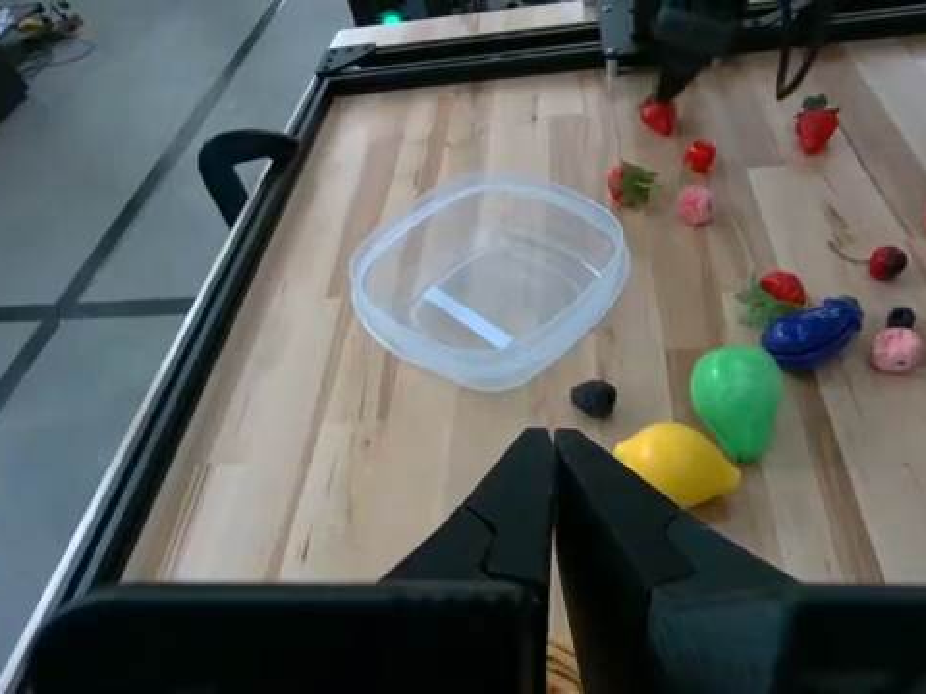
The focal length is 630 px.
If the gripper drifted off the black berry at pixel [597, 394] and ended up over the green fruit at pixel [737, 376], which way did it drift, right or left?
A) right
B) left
A
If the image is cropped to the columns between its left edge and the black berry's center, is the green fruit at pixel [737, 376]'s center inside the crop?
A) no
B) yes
A
